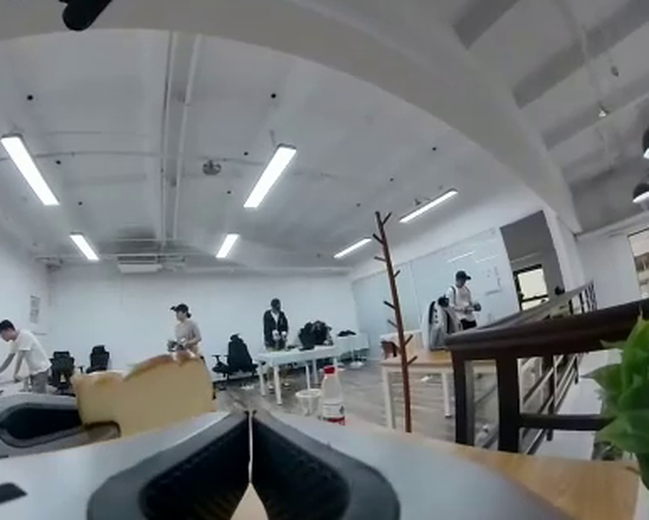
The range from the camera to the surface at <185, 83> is 2.08 meters.
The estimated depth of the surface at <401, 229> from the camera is 6.77 meters.
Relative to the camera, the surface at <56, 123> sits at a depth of 1.64 meters.
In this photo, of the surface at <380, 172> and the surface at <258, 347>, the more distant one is the surface at <258, 347>.
